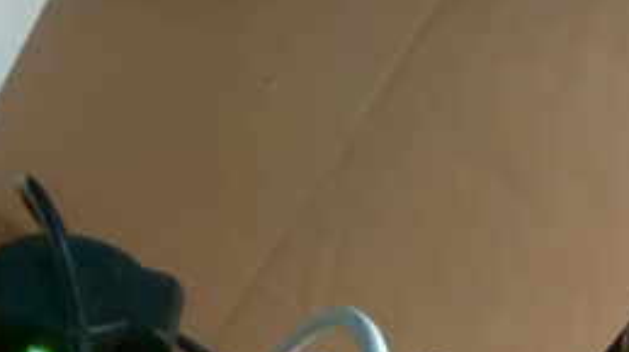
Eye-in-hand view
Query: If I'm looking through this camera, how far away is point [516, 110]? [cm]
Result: about 92 cm
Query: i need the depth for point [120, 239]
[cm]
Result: about 107 cm
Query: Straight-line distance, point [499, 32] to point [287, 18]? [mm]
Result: about 255 mm
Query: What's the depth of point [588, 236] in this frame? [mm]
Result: about 933 mm
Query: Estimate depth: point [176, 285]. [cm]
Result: about 31 cm
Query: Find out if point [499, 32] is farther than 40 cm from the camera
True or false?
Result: true
